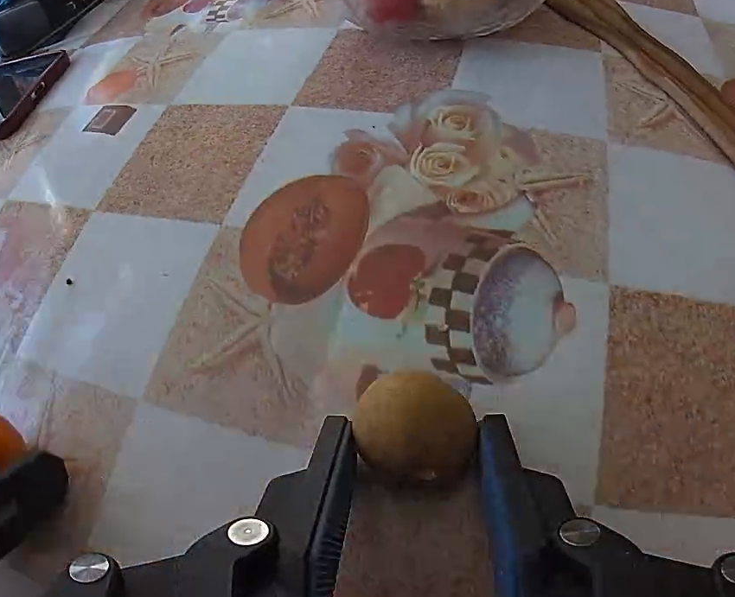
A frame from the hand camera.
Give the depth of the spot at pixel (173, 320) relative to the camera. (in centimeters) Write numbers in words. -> sixteen centimetres
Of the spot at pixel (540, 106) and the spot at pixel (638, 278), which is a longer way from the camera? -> the spot at pixel (540, 106)
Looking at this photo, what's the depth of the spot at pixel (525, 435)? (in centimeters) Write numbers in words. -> thirteen centimetres
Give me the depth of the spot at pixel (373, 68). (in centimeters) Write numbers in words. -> twenty-two centimetres
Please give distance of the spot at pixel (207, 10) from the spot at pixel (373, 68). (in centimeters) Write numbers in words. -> fourteen centimetres
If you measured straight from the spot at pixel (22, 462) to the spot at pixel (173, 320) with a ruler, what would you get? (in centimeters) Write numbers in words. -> six centimetres
